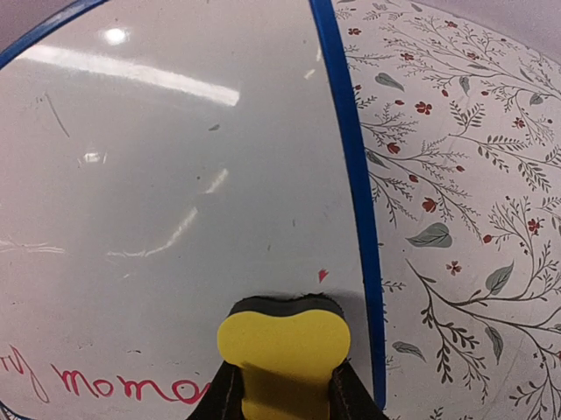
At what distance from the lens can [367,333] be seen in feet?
0.336

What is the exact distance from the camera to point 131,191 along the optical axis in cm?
8.2

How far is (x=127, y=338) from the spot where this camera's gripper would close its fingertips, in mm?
64

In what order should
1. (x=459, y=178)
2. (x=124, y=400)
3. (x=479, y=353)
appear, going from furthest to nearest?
1. (x=459, y=178)
2. (x=479, y=353)
3. (x=124, y=400)

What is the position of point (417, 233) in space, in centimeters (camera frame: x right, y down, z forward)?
(9.4, 1.7, 19.4)

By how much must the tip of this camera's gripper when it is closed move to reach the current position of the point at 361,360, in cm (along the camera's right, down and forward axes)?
(3.1, 0.9, 1.4)

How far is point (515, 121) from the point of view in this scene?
0.224 m

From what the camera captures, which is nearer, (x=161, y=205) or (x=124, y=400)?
(x=161, y=205)

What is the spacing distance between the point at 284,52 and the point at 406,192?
0.168m

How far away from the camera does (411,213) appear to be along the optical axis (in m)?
0.200

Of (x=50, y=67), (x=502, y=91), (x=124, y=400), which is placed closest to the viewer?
(x=50, y=67)

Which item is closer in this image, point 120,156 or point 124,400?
point 120,156

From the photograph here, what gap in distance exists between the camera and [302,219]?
3.40 inches

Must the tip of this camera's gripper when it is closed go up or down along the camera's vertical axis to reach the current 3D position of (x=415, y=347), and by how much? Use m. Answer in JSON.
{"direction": "down", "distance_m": 0.035}

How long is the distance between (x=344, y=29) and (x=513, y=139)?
22.7 cm

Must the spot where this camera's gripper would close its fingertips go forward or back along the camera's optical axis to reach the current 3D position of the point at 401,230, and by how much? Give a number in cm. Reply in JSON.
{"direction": "forward", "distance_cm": 10.3}

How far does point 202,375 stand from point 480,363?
17.0 centimetres

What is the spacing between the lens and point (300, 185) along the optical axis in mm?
83

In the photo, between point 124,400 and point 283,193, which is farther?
point 124,400

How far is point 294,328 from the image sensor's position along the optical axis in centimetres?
7.8

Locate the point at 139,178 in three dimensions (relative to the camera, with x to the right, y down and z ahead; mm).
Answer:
(-42, -9, 81)

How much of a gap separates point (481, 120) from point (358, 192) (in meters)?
0.233

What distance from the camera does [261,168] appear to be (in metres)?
0.081

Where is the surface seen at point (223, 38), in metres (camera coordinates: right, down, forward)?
(-0.015, -0.044, 0.068)

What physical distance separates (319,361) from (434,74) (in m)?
0.298

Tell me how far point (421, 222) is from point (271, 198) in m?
0.152

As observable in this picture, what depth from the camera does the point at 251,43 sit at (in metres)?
0.069
